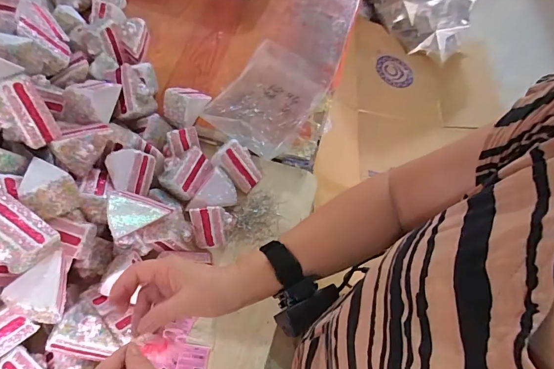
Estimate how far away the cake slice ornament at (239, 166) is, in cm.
65.9
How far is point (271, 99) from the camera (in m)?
0.707
